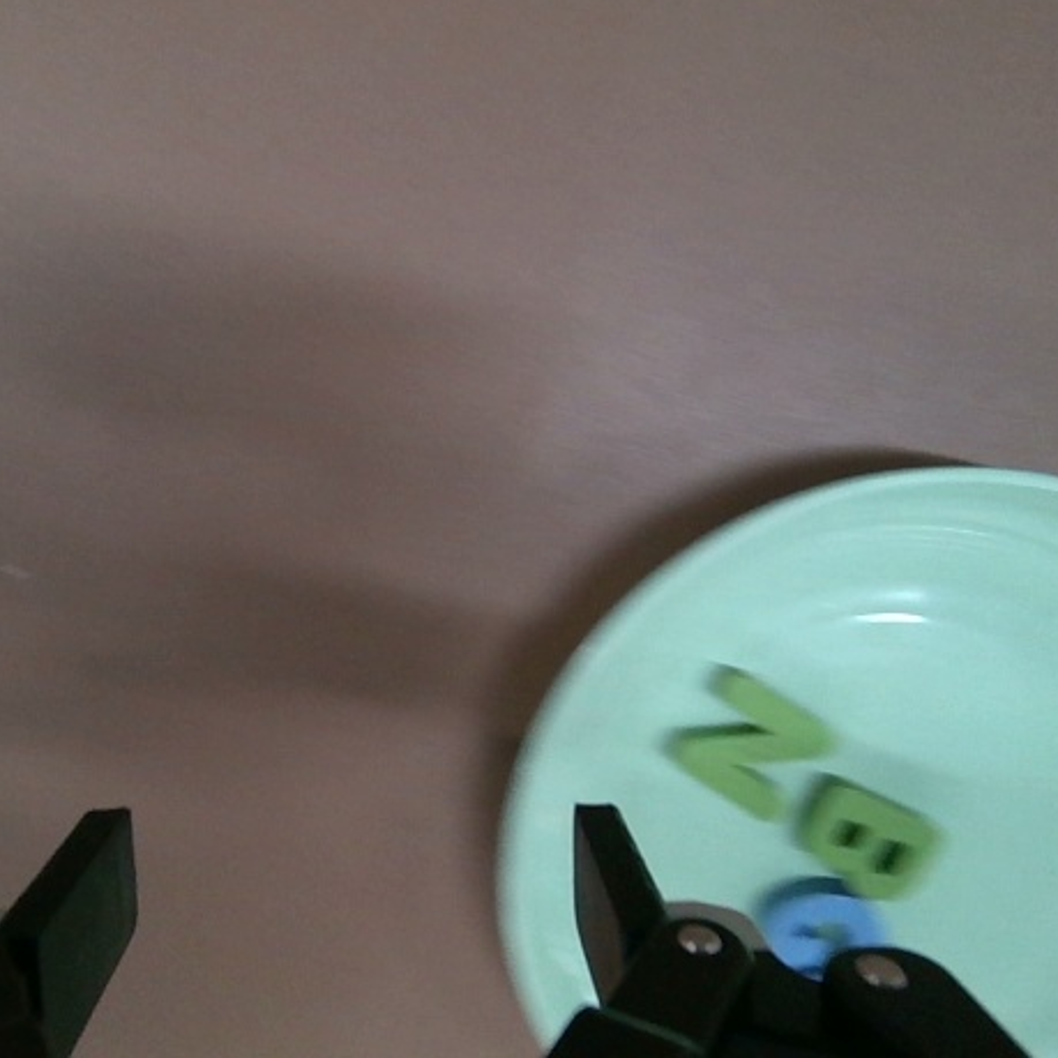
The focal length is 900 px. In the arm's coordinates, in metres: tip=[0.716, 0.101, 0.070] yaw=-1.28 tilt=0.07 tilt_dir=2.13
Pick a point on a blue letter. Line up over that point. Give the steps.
Blue letter: pixel (812, 918)
Where the gripper would land: (384, 699)
Error right in the image ≈ 0.111 m
Error up in the image ≈ -0.056 m
Image right, in the arm's axes = (cos(yaw), sin(yaw)) = (cos(-1.28), sin(-1.28)) = (0.287, -0.958)
Image up, in the arm's axes = (-sin(yaw), cos(yaw)) = (0.958, 0.287)
Move = error right × image right + error up × image up = 0.111 × (0.287, -0.958) + (-0.056) × (0.958, 0.287) = (-0.022, -0.122) m
Target = tip + move = (0.716, 0.101) + (-0.022, -0.122) = (0.694, -0.021) m
Distance to move = √((-0.022)² + (-0.122)²) = 0.124 m
Already lined up (within 0.02 m)? 0.124 ≥ 0.02, so no
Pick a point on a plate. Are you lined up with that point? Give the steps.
Plate: pixel (957, 621)
Where the gripper would land: (384, 699)
Error right in the image ≈ 0.143 m
Error up in the image ≈ 0.022 m
Image right, in the arm's axes = (cos(yaw), sin(yaw)) = (cos(-1.28), sin(-1.28)) = (0.287, -0.958)
Image up, in the arm's axes = (-sin(yaw), cos(yaw)) = (0.958, 0.287)
Move = error right × image right + error up × image up = 0.143 × (0.287, -0.958) + 0.022 × (0.958, 0.287) = (0.062, -0.131) m
Target = tip + move = (0.716, 0.101) + (0.062, -0.131) = (0.778, -0.030) m
Distance to move = √(0.062² + (-0.131)²) = 0.145 m
Lined up (within 0.02 m)? 0.145 ≥ 0.02, so no
